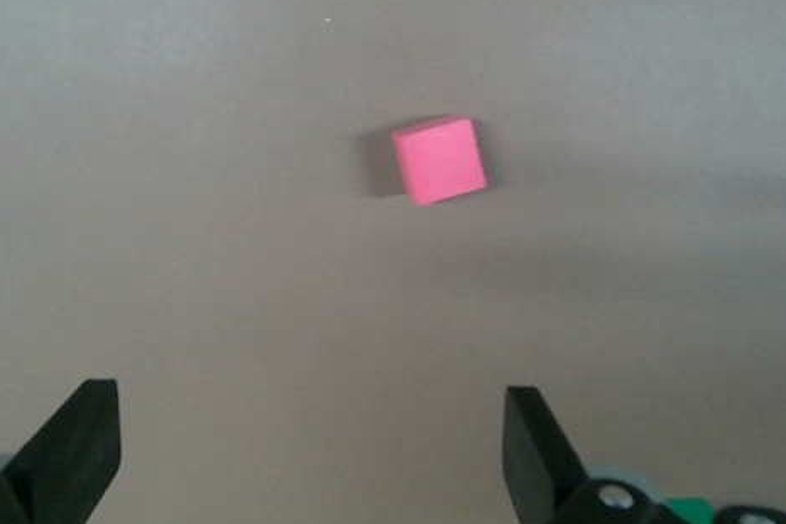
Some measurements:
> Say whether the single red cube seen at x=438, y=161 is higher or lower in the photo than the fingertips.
In the photo, the single red cube seen at x=438, y=161 appears higher than the fingertips.
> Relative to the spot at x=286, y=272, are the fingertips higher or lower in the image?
In the image, the fingertips appear lower than the spot at x=286, y=272.
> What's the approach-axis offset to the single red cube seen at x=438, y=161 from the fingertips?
38 centimetres or so.
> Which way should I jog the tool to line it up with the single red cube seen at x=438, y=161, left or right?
right
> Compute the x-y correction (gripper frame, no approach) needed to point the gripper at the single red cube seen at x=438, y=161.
It's 8 centimetres to the right and 4 centimetres up.
